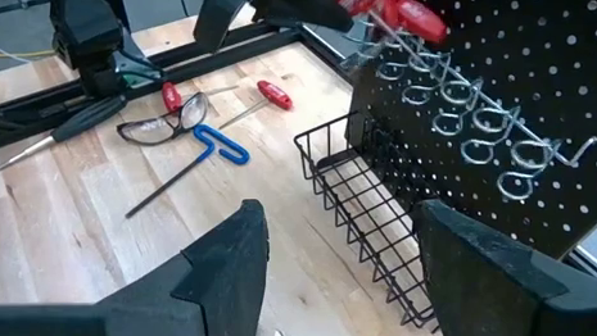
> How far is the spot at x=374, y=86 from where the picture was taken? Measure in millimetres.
478 mm from the camera.
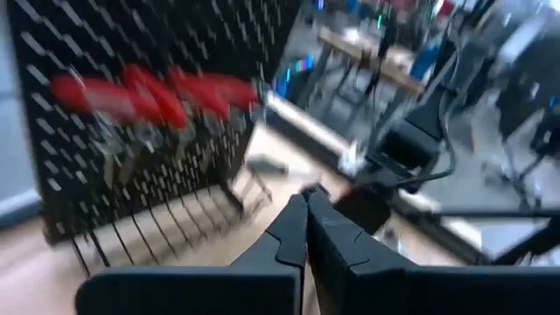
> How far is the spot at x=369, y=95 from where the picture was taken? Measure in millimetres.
3032 mm from the camera.
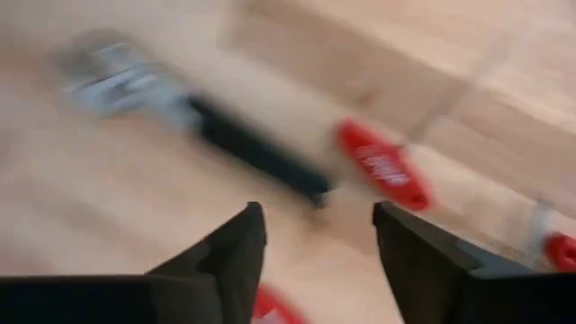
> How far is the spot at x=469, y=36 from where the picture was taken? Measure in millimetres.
170 mm from the camera.
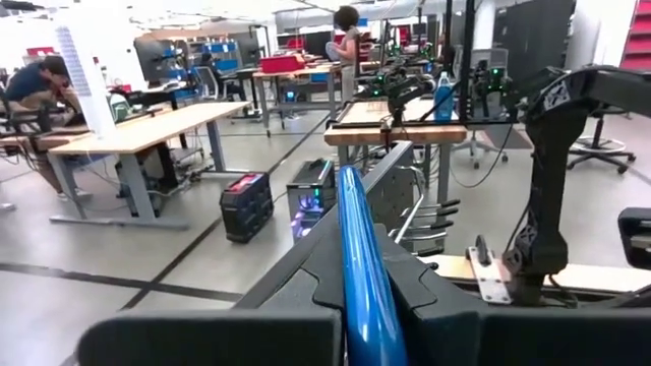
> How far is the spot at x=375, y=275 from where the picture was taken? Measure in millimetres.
67 mm from the camera.
